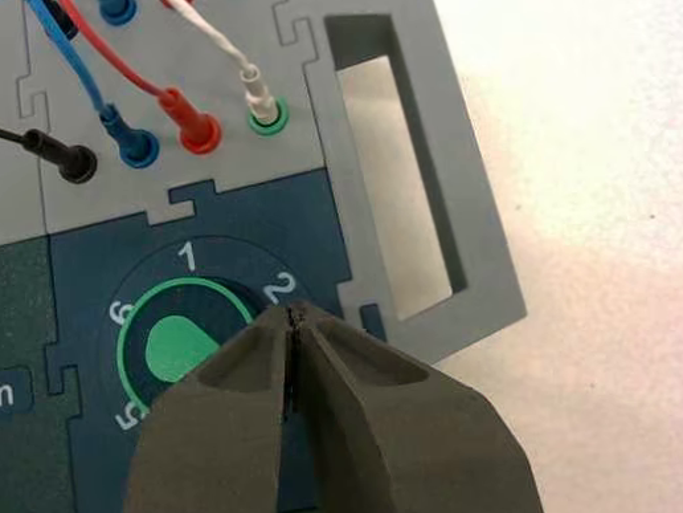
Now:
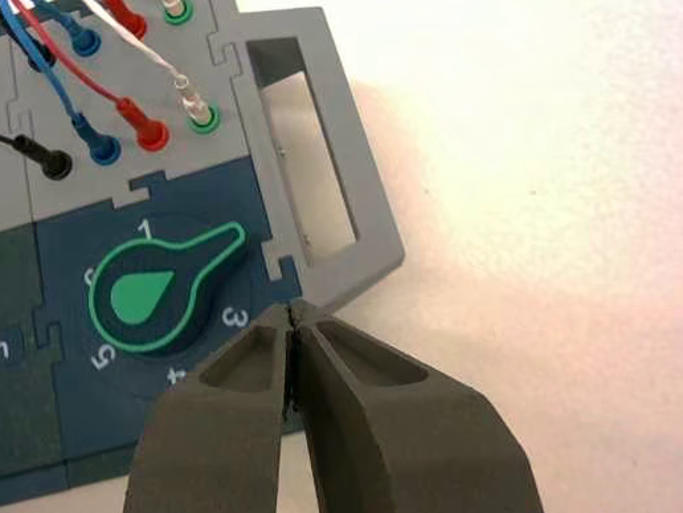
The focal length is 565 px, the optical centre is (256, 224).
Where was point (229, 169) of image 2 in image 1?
[298, 183]
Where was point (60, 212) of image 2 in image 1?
[80, 225]
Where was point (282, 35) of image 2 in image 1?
[372, 10]
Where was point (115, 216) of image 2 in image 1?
[150, 235]
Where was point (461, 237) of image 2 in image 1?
[558, 266]
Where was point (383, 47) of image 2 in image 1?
[472, 24]
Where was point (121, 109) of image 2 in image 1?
[164, 103]
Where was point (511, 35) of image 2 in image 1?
[634, 17]
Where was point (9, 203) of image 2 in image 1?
[18, 209]
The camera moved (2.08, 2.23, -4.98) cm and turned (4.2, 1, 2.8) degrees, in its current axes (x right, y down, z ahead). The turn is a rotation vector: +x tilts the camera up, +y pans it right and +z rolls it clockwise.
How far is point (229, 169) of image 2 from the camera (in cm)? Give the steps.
Same point in image 1: (298, 183)
Lens distortion: small
Corrected for the turn = (298, 183) rotated by (-4.2, -1, -2.8) degrees = (287, 223)
Shift in x = 287 - 229 = 58 px
Pixels from centre = 287 - 256 = 31 px
Depth = (focal length × move right - pixels from centre × move ahead) / shift = (565 × 2.08 - 31 × (-4.98)) / 58 = (1175.2 - (-154.38)) / 58 = 1329.58 / 58 = 22.9 cm
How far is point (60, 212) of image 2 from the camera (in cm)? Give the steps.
Same point in image 1: (80, 225)
Lens distortion: small
Corrected for the turn = (80, 225) rotated by (-4.2, -1, -2.8) degrees = (70, 276)
Shift in y = 276 - 212 = 64 px
Pixels from centre = 276 - 224 = 52 px
Depth = (focal length × move down - pixels from centre × move ahead) / shift = (565 × 2.23 - 52 × (-4.98)) / 64 = (1259.95 - (-258.96)) / 64 = 1518.91 / 64 = 23.7 cm
